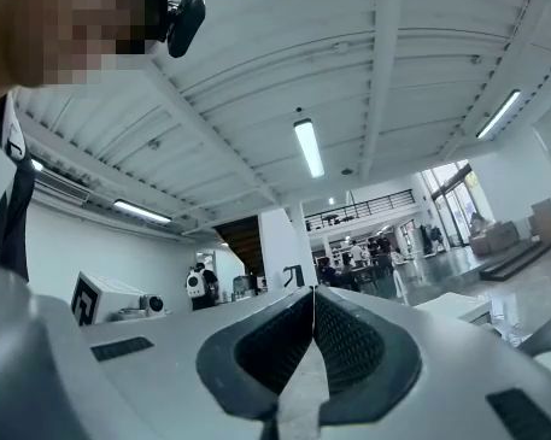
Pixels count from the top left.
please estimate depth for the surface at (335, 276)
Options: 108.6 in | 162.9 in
162.9 in
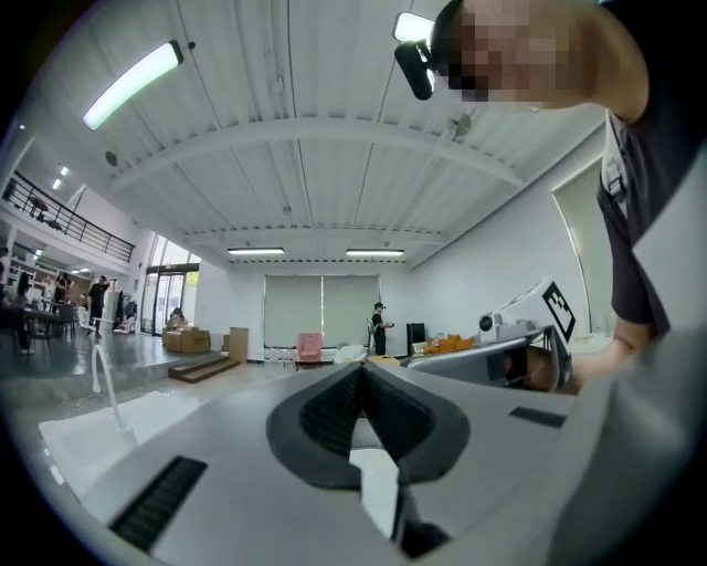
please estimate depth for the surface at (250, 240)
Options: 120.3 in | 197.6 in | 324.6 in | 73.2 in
120.3 in
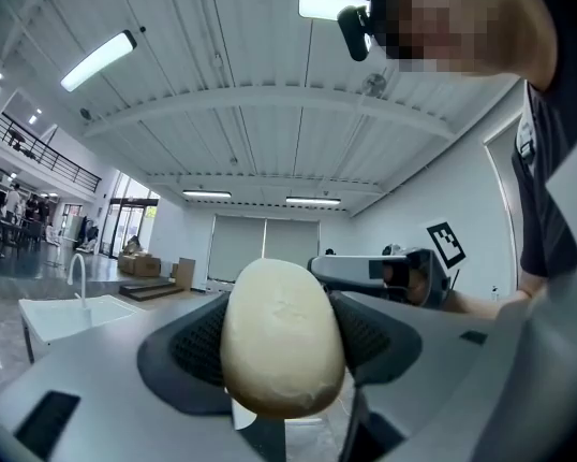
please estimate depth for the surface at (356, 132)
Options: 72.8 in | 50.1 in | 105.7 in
72.8 in
